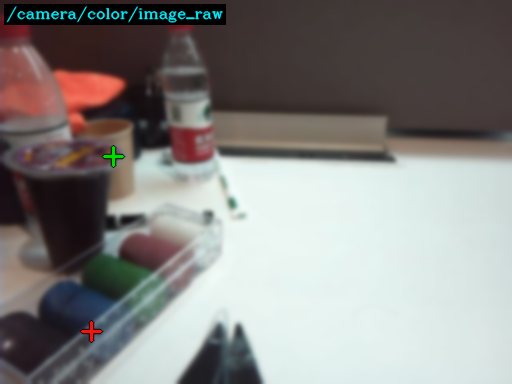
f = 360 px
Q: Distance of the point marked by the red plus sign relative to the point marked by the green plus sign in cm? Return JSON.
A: {"answer_cm": 16.0}
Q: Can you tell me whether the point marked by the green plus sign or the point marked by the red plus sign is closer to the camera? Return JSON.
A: {"answer": "point marked by the red plus sign"}
